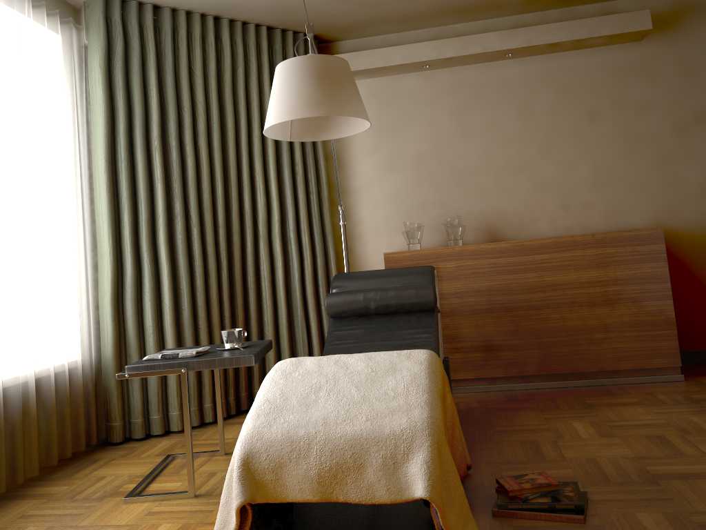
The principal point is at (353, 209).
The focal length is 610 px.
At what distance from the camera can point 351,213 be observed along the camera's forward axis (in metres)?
4.37

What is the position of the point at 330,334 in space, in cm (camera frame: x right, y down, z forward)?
(-11, 63, 309)

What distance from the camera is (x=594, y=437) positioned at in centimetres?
264

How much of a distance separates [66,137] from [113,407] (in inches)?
56.8

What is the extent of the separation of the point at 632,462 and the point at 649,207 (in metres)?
2.18

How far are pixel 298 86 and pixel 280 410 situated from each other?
120 centimetres

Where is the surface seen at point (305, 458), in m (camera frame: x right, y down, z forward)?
(-0.14, 0.71, 1.74)

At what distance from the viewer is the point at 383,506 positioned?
6.90 feet

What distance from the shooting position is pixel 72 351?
10.1 feet

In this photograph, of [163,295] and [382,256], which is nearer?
[163,295]

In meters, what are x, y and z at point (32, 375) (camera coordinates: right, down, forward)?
(-1.44, 0.74, 2.73)

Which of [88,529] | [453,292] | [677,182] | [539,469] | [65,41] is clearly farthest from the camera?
[677,182]

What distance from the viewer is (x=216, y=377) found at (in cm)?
291

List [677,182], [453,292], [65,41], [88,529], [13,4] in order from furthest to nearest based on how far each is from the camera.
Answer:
[677,182] → [453,292] → [65,41] → [13,4] → [88,529]

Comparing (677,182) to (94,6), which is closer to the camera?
(94,6)

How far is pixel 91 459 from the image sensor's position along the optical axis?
9.88 feet

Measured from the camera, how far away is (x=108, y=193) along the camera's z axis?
3325mm

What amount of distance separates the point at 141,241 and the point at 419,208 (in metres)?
1.88

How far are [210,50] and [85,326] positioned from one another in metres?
1.79

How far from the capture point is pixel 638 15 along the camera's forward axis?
3.92 meters

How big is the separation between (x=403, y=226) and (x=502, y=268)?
694 millimetres

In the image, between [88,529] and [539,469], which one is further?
[539,469]

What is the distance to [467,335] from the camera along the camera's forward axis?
147 inches
